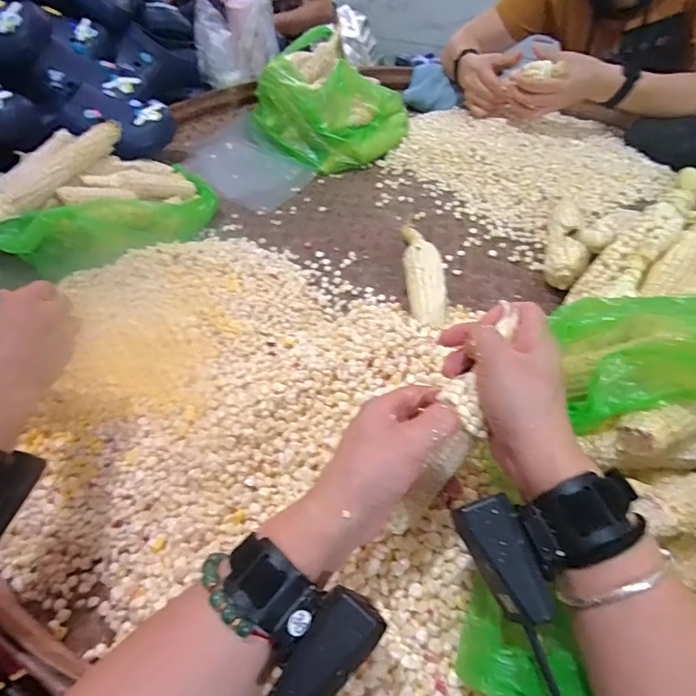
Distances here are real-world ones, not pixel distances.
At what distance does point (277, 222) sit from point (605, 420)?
1.979ft

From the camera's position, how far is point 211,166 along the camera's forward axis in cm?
91.3

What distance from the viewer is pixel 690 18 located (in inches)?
33.64

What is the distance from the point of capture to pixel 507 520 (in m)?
0.271

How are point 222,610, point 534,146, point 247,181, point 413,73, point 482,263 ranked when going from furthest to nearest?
point 413,73 > point 247,181 > point 534,146 > point 482,263 > point 222,610

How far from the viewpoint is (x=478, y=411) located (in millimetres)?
317

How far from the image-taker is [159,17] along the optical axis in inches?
42.91

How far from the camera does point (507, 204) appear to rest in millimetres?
733

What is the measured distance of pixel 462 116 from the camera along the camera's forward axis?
92.3 centimetres

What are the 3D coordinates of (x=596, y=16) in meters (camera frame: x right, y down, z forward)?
(0.515, -0.687, 0.959)

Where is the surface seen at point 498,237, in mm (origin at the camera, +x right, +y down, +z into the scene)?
(222, -163, 684)

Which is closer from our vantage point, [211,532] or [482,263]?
[211,532]

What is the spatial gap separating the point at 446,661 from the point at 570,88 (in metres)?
0.853

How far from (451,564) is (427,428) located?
0.439 feet

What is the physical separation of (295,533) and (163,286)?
46.3 centimetres

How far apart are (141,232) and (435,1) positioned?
2.354m

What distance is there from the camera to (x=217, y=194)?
84.8cm

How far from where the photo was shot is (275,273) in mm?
631

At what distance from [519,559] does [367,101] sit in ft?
2.797

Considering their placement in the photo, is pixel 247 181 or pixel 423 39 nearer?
pixel 247 181

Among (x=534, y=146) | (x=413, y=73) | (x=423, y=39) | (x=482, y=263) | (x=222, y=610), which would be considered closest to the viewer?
(x=222, y=610)

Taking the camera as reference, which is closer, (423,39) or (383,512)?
(383,512)

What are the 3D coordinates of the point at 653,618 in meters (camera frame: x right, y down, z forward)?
(0.156, 0.138, 0.236)
